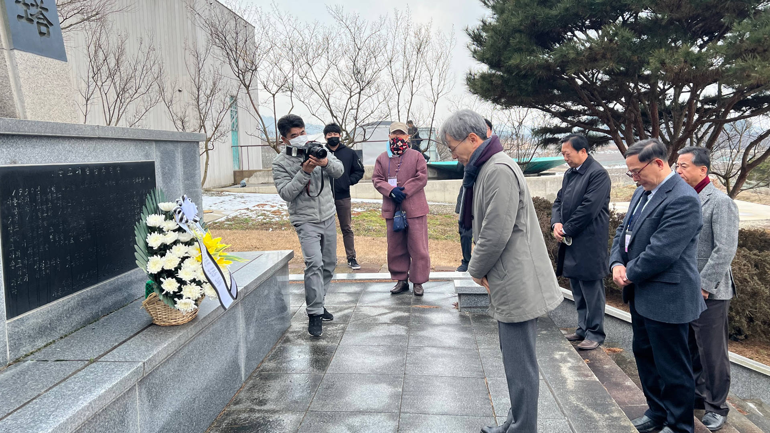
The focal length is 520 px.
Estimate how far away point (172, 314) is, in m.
2.729
